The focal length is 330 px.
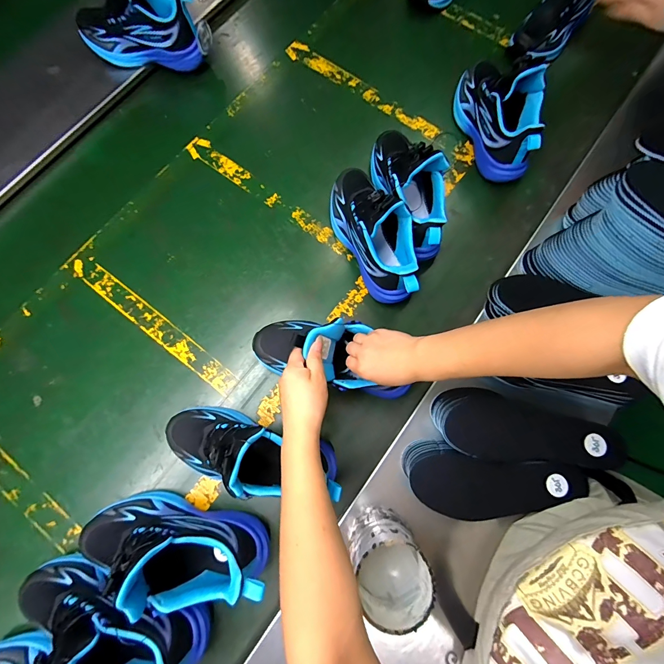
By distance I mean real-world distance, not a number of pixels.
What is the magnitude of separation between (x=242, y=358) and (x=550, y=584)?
0.436m

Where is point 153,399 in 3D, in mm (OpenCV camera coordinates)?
(-276, 105, 508)

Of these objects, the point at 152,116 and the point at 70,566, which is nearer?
the point at 70,566

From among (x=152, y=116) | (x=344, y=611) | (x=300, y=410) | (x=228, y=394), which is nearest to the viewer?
(x=344, y=611)

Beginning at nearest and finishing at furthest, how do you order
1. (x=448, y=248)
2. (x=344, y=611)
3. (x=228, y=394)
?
1. (x=344, y=611)
2. (x=228, y=394)
3. (x=448, y=248)

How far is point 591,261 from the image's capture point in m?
0.462

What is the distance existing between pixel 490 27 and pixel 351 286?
62.8 cm

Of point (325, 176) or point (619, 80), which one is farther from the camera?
point (619, 80)

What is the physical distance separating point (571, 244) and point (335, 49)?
600 mm

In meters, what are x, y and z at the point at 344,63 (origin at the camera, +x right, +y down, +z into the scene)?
(0.025, -0.552, 0.678)

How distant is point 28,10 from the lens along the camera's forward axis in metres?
1.698

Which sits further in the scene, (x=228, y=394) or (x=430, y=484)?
(x=228, y=394)

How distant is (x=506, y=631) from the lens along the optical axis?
0.213 m

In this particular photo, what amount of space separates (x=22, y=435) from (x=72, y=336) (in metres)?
0.162

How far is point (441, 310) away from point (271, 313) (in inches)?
11.47

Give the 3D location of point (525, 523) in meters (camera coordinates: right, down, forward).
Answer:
(0.242, 0.240, 0.413)

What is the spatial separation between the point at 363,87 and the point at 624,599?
2.594 feet

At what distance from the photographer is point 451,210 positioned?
595 mm

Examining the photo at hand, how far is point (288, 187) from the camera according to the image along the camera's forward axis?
0.600 m

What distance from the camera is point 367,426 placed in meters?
0.509

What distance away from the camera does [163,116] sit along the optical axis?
652 millimetres

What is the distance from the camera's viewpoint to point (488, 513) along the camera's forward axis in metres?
0.415

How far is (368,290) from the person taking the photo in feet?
1.799
